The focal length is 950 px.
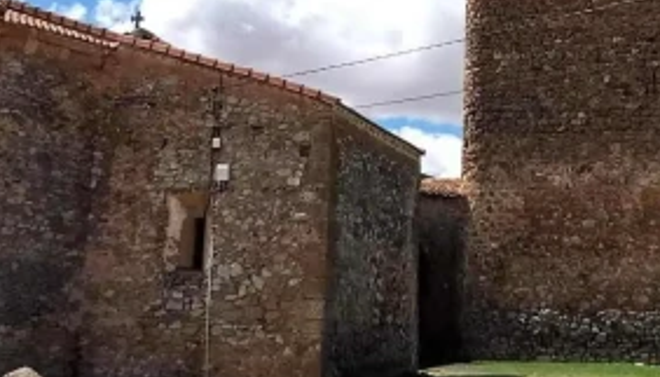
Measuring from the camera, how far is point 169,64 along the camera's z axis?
1536 cm

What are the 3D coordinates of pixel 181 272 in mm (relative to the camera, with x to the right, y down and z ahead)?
(-2135, 1232, 14556)

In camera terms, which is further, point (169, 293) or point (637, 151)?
point (637, 151)

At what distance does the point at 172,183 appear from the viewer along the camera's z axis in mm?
14878

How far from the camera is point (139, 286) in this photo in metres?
14.8

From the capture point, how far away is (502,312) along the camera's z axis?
20.7m

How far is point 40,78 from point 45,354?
4135 millimetres

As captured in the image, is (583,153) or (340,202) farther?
(583,153)

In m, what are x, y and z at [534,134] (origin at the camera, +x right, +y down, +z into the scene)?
(4.58, -1.20, 20.88)

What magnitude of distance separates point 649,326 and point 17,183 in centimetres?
1259

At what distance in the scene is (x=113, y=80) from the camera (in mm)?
15713

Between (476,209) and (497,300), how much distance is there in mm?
2101

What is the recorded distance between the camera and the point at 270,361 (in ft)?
44.6

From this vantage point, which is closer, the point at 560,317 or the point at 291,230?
the point at 291,230

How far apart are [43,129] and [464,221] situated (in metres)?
9.83

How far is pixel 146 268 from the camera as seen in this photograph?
14790 mm

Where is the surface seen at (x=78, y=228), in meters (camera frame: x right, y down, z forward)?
(-3.77, 0.59, 15.26)

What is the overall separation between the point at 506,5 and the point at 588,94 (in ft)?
9.45

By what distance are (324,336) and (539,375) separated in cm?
500

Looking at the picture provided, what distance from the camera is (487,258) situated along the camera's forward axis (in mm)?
20999

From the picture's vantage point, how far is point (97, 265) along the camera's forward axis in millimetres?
15113
